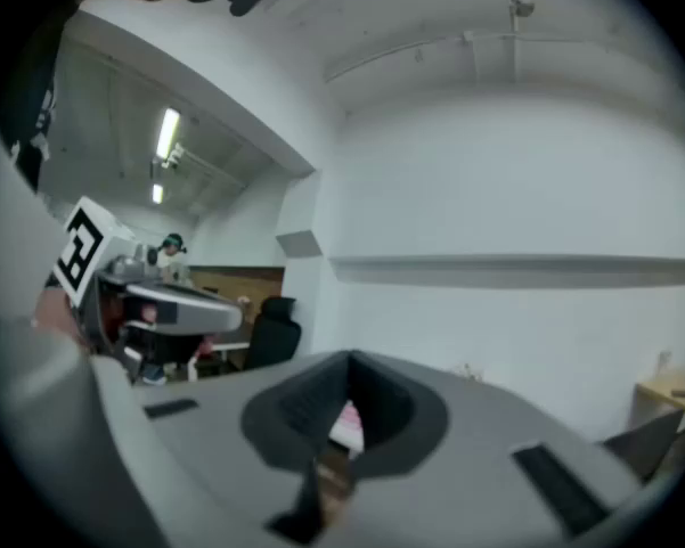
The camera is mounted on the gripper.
The spot at column 416, row 272 has a depth from the camera of 979 millimeters.
The segment joining the spot at column 416, row 272 and the spot at column 426, row 313 has a length of 249 millimeters.
The spot at column 210, row 316 is at a depth of 132 millimeters.
The vector from the spot at column 359, row 162 to the spot at column 210, row 316 has a length of 1438 millimeters.
The distance of the spot at column 266, row 349 from the spot at column 486, row 173 is about 1719 millimeters.
Of the spot at column 366, row 196 and the spot at column 486, row 173, the one with the larger depth is the spot at column 366, row 196.
The depth of the spot at column 359, row 162 is 1208 millimeters.
